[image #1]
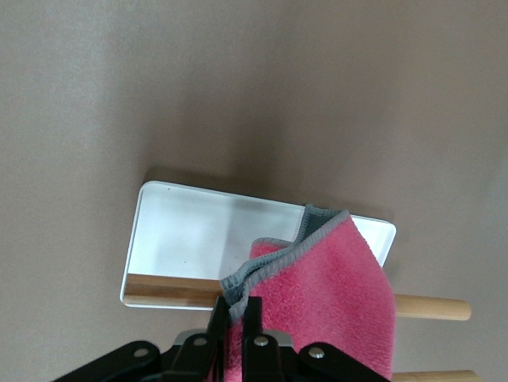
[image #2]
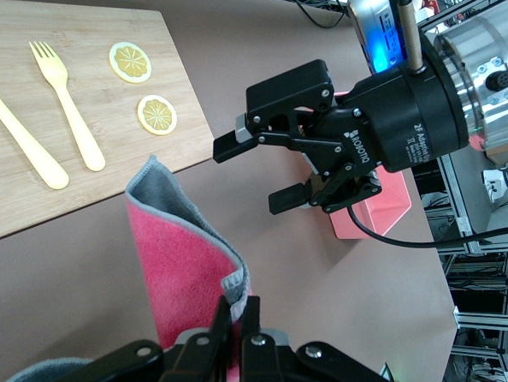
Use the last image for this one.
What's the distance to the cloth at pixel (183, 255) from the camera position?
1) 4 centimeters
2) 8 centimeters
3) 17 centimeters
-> 3
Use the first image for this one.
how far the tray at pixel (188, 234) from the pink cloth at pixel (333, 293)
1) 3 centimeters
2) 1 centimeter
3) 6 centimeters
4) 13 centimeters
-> 4
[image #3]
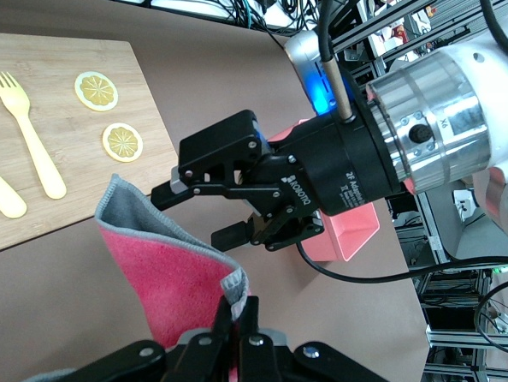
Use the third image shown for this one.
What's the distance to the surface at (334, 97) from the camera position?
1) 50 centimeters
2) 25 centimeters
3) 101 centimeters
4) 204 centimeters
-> 2
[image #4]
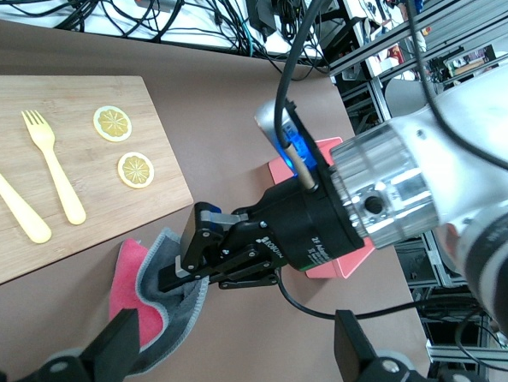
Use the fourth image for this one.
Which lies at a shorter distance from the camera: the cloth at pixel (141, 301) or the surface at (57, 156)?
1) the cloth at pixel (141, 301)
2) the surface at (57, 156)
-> 1
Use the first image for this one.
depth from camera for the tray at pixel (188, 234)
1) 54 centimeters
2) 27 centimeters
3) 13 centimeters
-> 2
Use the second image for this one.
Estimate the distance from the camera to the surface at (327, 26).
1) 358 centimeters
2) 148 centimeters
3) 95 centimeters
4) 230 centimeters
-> 3
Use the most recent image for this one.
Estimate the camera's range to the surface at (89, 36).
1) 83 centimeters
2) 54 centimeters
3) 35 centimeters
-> 2
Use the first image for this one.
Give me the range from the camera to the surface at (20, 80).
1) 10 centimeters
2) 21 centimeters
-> 2
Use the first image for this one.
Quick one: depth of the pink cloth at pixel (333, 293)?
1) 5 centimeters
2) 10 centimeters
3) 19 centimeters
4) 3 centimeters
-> 3
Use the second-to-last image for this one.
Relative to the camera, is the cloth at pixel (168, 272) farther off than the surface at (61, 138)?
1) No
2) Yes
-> 1
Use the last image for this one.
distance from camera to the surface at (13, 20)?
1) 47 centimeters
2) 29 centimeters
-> 1
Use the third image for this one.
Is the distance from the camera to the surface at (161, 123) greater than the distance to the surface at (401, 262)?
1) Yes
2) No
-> 2
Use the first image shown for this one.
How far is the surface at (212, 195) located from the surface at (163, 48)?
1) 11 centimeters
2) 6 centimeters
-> 1
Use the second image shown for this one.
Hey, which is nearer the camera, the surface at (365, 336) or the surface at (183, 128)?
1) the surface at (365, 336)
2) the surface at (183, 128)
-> 2
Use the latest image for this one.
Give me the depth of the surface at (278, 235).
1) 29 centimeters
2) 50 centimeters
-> 1
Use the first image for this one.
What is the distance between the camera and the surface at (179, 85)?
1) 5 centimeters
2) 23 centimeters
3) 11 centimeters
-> 2
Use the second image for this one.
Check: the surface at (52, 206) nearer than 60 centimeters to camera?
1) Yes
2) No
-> 1
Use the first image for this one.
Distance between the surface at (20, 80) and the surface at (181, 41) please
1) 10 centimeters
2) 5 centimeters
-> 1
